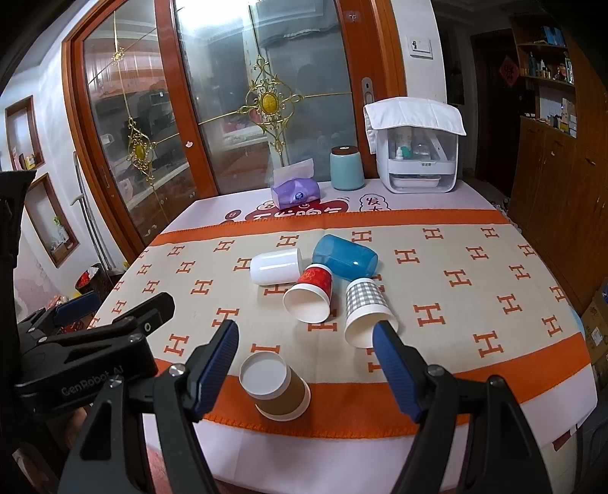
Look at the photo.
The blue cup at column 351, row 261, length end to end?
11.2 cm

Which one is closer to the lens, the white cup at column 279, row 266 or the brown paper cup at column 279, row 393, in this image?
the brown paper cup

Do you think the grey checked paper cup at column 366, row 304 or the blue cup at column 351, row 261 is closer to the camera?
the grey checked paper cup

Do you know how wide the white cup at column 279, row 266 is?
6.0 cm

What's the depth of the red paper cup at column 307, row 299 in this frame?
34.2 cm

